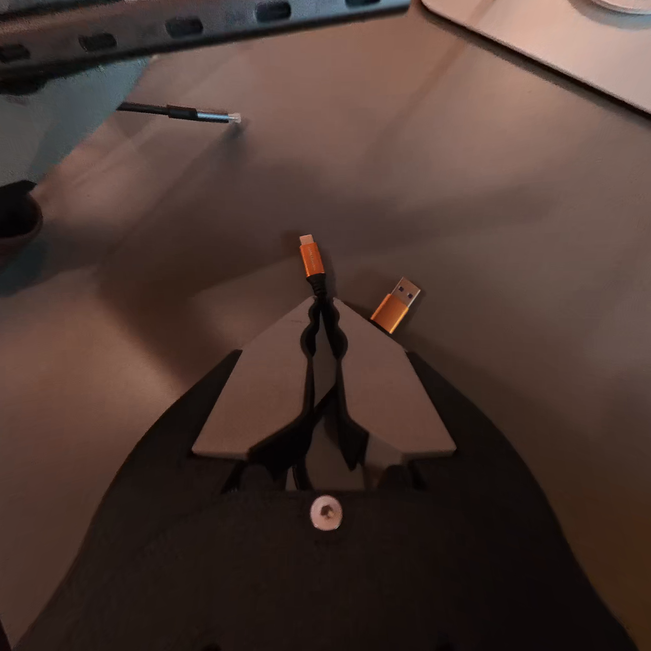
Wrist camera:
Of pixel (x=135, y=107) and pixel (x=424, y=308), the shallower in depth is pixel (x=424, y=308).
The orange-sleeved USB-C plug at (x=310, y=260) lies at roughly 160mm from the camera.
Pixel (x=222, y=201) sits 187mm from the camera.
The camera sees pixel (x=530, y=448) at a depth of 130mm.
Pixel (x=581, y=347) sits 134mm from the camera.
In camera coordinates, pixel (x=647, y=135) has a depth of 147mm.
